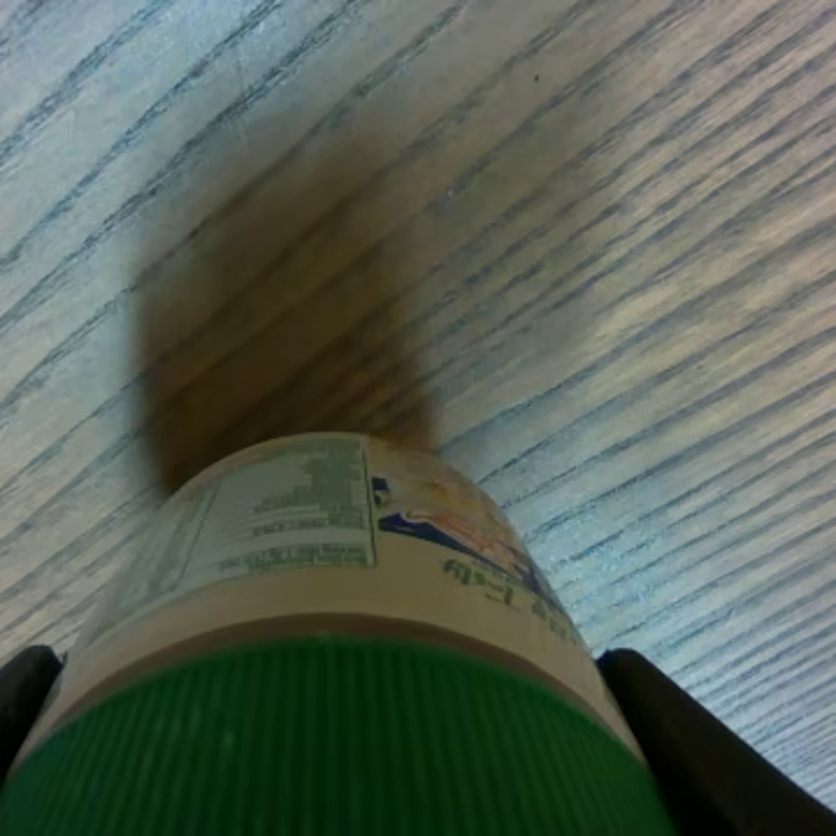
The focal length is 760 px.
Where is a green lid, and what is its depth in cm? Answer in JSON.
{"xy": [326, 732], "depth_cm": 5.9}
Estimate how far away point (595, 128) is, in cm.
12.5
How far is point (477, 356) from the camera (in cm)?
13.8
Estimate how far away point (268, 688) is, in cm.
6.3
